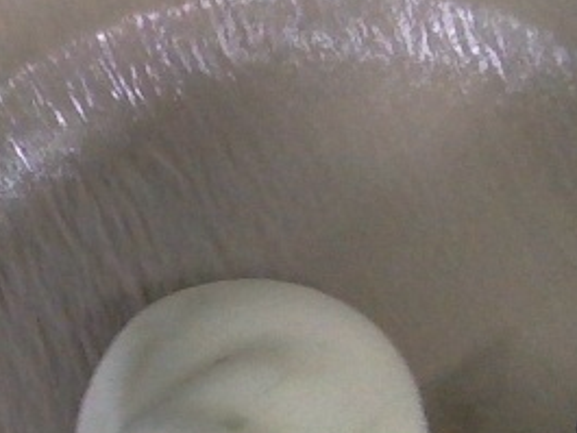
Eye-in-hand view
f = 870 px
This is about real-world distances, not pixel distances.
Euclidean distance pixel (301, 425) to pixel (20, 405):
6 cm
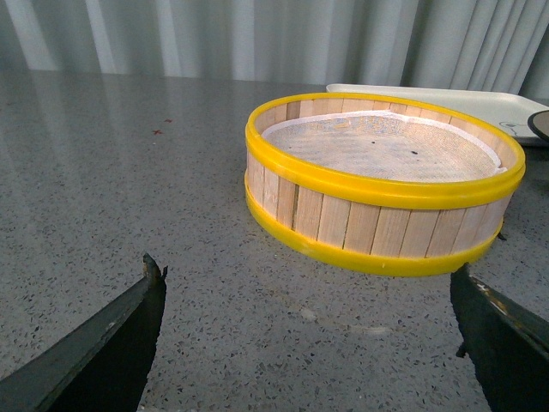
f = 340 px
Euclidean distance pixel (291, 378) to pixel (353, 171):
18 cm
